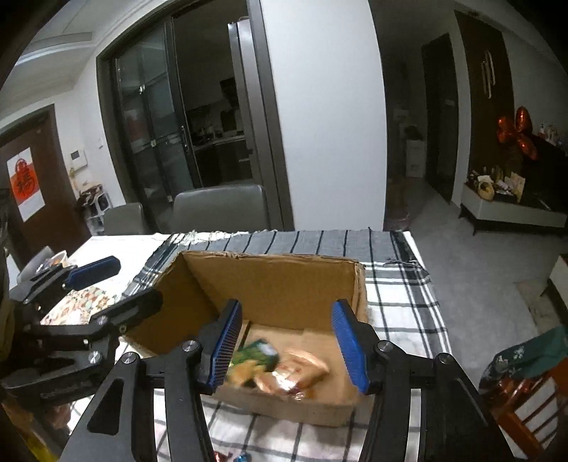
**Question:** For this image, determine the depth of pixel [347, 179]. Roughly is fine. Reply in plain English.
**Answer:** Roughly 1.21 m from the viewpoint.

**Question:** Pixel [347, 179] from pixel [283, 349], distance? Roughly is fine. Reply in plain English.
**Answer:** approx 1.12 m

**Question:** Can you tell how far pixel [308, 175] is from the camera? Roughly is fine. Reply in plain English.
**Answer:** It's roughly 1.25 m from the lens.

**Question:** Let me know the depth of pixel [136, 171]. Roughly is fine. Reply in plain English.
**Answer:** It's 1.56 m away.

**Question:** I want the one farther from the camera, pixel [392, 295] or pixel [283, 349]. Reply in plain English.
**Answer:** pixel [392, 295]

**Question:** Does the camera see pixel [408, 312] from a shorter distance than pixel [290, 424]? Write 1 for yes and 0 for no.
**Answer:** 0

